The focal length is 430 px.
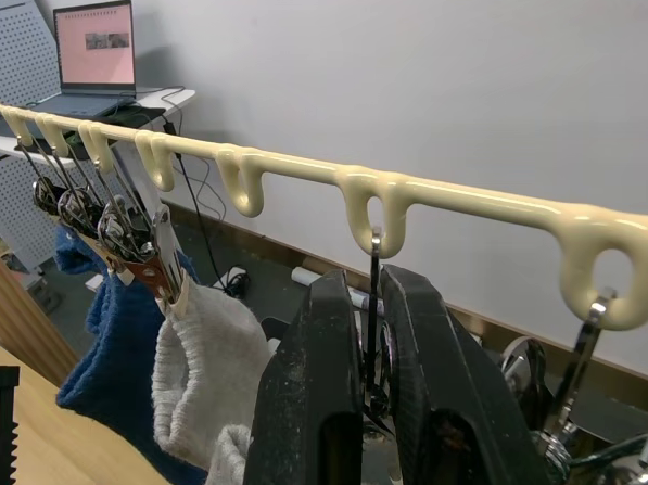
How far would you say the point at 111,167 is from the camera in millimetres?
169

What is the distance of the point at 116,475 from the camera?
31.1 centimetres

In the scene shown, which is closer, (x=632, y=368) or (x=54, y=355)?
(x=54, y=355)

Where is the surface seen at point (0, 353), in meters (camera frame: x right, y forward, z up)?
(-0.329, 0.430, -0.113)

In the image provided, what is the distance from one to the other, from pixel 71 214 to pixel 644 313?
0.675 feet

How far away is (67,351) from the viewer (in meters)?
0.52

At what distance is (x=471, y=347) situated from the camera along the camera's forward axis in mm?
70

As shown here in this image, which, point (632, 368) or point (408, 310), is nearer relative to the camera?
point (408, 310)

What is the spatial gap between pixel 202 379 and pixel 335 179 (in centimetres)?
11.7

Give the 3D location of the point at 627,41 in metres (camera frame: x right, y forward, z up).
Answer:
(0.441, 0.597, 0.291)

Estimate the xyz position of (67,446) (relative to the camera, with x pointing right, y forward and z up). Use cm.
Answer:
(-20.4, 33.7, -16.3)

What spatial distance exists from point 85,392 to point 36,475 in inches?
7.36

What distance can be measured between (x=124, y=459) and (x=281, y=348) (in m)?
0.32

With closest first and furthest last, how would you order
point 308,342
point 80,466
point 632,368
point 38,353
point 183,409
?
point 308,342, point 183,409, point 80,466, point 38,353, point 632,368

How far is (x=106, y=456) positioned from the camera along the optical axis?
325mm

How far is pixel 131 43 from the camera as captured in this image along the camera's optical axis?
1087mm

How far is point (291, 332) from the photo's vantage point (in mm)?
74

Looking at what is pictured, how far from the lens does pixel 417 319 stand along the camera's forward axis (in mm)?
73

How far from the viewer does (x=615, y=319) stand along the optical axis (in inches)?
3.15

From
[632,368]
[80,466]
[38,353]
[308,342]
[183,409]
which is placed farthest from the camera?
[632,368]

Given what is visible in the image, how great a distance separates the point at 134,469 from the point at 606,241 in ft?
1.14

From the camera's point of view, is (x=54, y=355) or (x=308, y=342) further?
(x=54, y=355)
